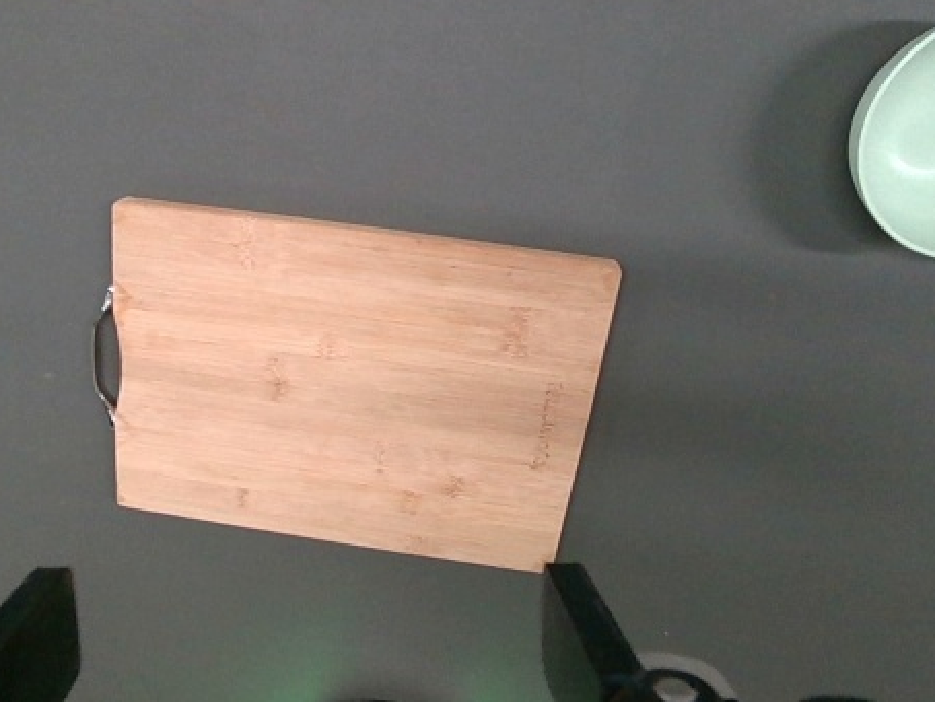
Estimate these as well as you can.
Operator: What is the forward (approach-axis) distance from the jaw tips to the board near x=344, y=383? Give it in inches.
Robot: 15.2 in.
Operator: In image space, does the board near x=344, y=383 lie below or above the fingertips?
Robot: Above.
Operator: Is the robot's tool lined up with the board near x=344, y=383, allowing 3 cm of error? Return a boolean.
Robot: True
